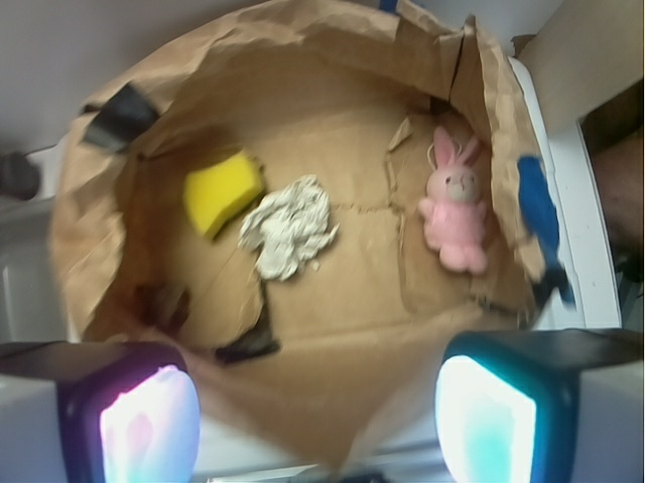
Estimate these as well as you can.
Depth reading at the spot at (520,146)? ~152 mm
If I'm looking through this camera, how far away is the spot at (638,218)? ~324 mm
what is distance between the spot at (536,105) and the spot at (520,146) ~162 mm
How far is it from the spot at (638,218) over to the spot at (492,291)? ~268 mm
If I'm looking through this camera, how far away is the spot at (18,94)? ~229 mm
